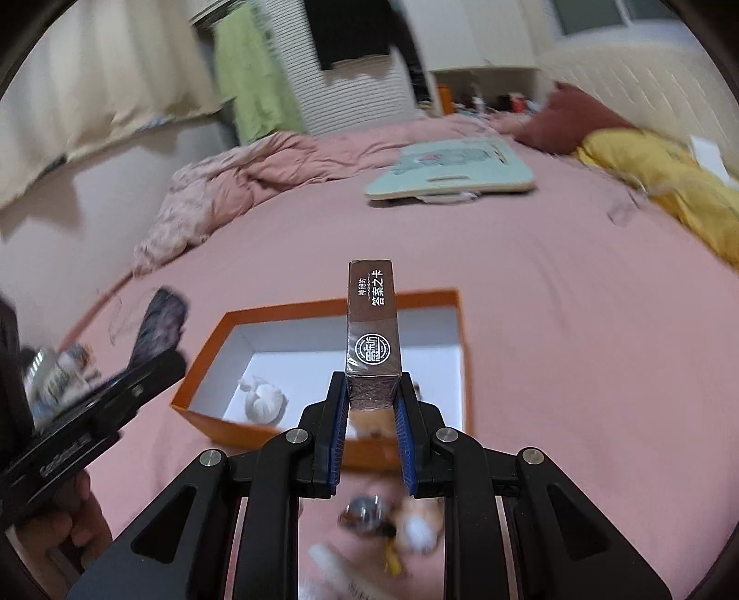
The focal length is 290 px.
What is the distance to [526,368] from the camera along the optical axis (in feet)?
0.705

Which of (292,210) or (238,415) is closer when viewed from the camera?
(238,415)

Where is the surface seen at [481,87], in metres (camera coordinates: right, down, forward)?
(0.681, -1.336, 1.211)

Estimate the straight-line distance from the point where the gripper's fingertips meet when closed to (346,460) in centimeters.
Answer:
8.8

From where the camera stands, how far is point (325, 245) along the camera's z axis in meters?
0.522

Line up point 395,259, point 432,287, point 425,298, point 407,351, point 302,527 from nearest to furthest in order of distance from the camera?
point 302,527 → point 425,298 → point 407,351 → point 432,287 → point 395,259

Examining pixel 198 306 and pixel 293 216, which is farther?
pixel 293 216

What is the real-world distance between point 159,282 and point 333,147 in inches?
33.90

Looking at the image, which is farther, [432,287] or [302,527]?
[432,287]

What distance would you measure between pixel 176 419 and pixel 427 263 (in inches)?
15.24

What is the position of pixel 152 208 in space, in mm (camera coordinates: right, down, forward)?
(-984, -464, 963)

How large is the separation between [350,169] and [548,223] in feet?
2.656

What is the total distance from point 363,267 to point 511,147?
103.6cm

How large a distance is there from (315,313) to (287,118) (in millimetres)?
1442

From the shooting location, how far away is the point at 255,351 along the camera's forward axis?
0.325 metres

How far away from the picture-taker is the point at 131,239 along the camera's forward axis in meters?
0.856

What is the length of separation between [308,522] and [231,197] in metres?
1.101

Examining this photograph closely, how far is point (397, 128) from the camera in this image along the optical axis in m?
0.996

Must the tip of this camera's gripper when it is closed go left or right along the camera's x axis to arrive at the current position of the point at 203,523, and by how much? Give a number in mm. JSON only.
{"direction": "left", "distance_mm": 37}

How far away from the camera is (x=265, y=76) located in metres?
1.053

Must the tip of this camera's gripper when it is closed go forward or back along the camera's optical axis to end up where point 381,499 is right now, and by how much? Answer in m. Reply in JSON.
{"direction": "forward", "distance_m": 0.039}

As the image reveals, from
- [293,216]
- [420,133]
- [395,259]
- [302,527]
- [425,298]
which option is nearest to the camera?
[302,527]

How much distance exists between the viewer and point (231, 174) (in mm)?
960

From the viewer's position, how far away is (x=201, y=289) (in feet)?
1.808

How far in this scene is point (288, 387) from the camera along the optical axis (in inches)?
10.80

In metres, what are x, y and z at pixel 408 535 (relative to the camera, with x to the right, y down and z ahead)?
(0.024, 0.130, 0.125)

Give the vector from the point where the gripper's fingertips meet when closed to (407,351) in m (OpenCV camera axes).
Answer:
(0.036, 0.003, 0.142)
